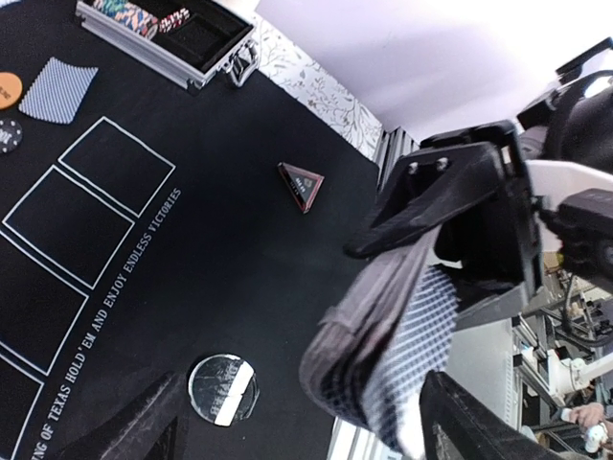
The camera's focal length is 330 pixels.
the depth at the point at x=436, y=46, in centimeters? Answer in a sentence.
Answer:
The point at x=436, y=46 appears at a camera distance of 55.0 centimeters.
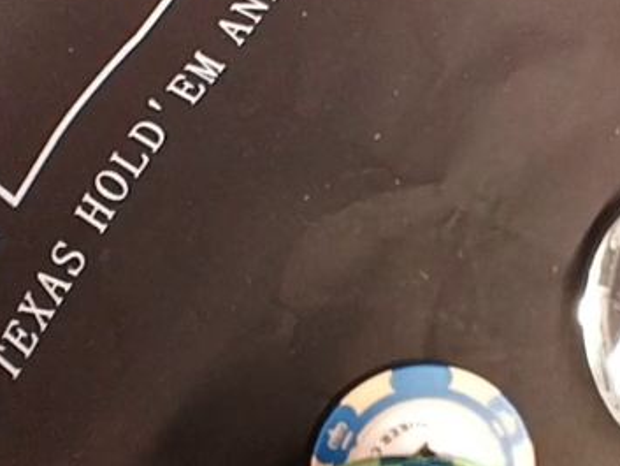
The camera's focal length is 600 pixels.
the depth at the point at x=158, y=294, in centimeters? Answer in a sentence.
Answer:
The point at x=158, y=294 appears at a camera distance of 10.5 centimeters.
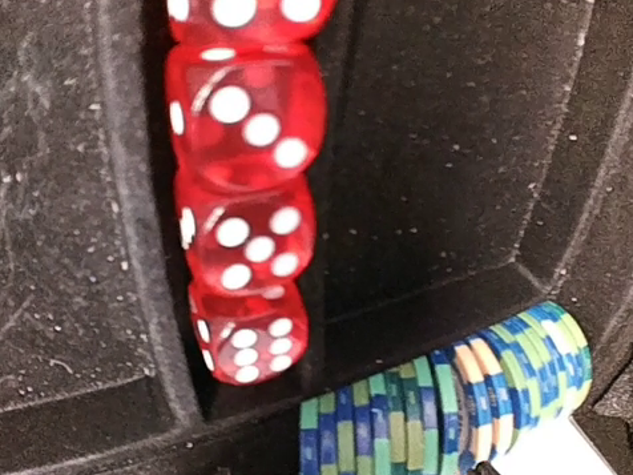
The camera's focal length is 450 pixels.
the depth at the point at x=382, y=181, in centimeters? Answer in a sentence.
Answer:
The point at x=382, y=181 appears at a camera distance of 8.3 centimeters.
